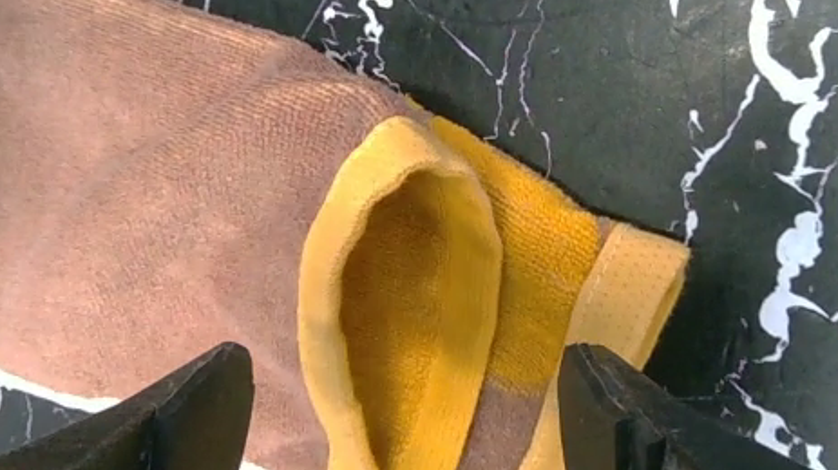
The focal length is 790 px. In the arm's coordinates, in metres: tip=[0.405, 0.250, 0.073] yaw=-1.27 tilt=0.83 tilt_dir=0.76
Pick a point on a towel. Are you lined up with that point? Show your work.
Towel: at (143, 192)
Where the gripper would land if it went straight down: (478, 318)
Error right in the image ≈ -0.091 m
Error up in the image ≈ 0.027 m
Image right, in the arm's axes = (cos(yaw), sin(yaw)) = (cos(-1.27), sin(-1.27)) = (0.296, -0.955)
Image up, in the arm's axes = (-sin(yaw), cos(yaw)) = (0.955, 0.296)
Move = error right × image right + error up × image up = -0.091 × (0.296, -0.955) + 0.027 × (0.955, 0.296) = (-0.001, 0.095) m
Goal = tip + move = (0.405, 0.250) + (-0.001, 0.095) = (0.404, 0.345) m
Distance to move = √((-0.001)² + 0.095²) = 0.095 m
Lined up (within 0.02 m)? 0.095 ≥ 0.02, so no
